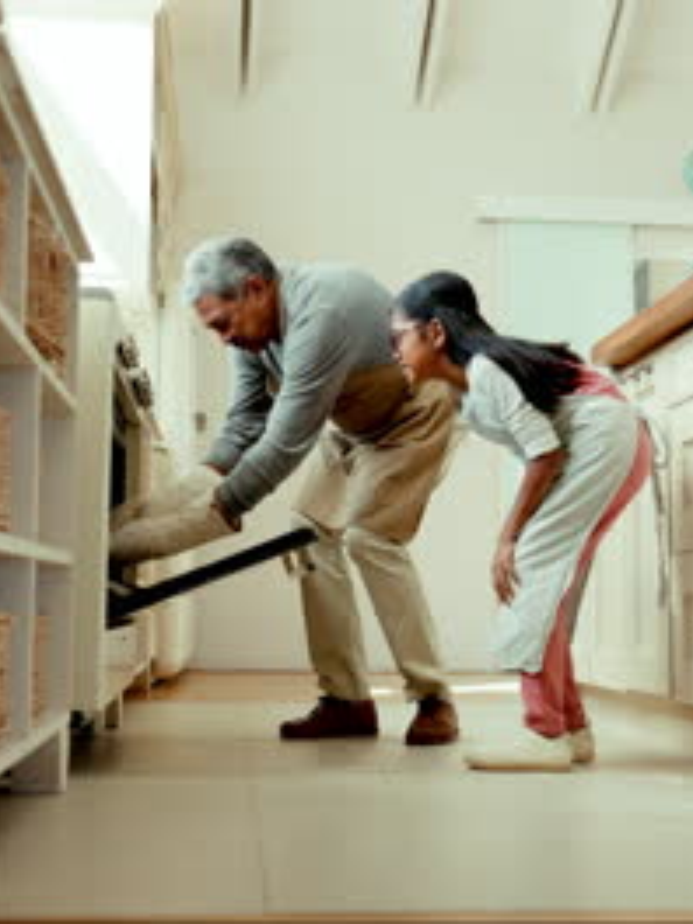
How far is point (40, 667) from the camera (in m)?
2.211
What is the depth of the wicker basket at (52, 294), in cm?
217.2
